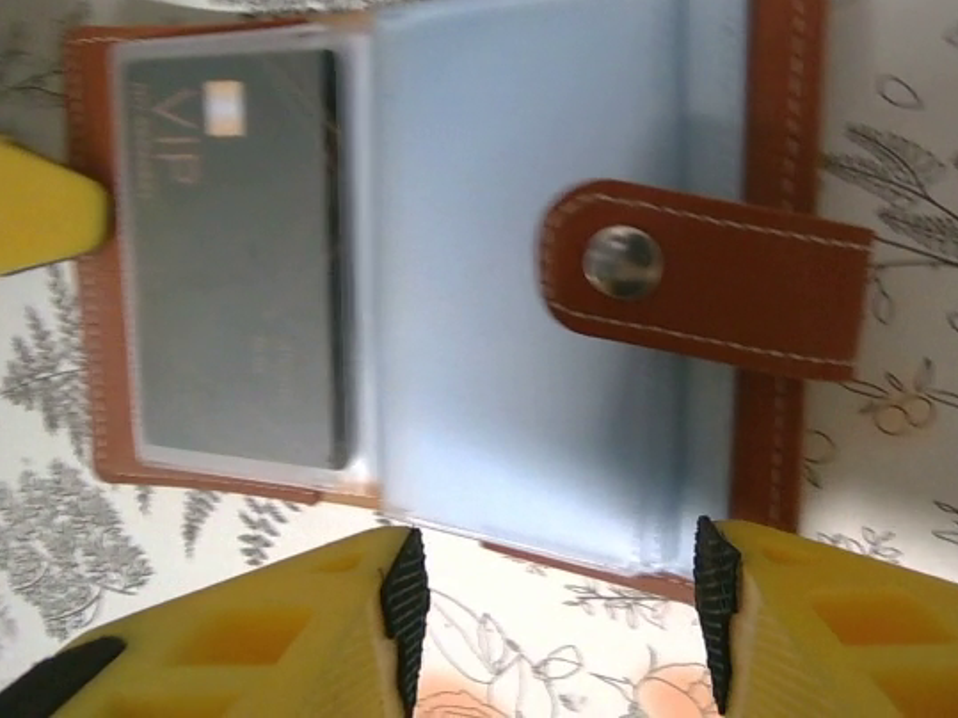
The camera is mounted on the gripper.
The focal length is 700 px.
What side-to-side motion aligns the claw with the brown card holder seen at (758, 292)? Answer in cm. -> The left-right offset of the brown card holder seen at (758, 292) with respect to the end effector is 2.9 cm to the right.
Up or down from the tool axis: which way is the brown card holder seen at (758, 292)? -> To aim directly at the brown card holder seen at (758, 292), the end effector must shift, in its own frame, up.
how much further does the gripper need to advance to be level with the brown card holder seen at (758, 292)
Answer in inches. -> Only counting the approach direction, the brown card holder seen at (758, 292) is forward of the fingertip plane by 0.8 in.
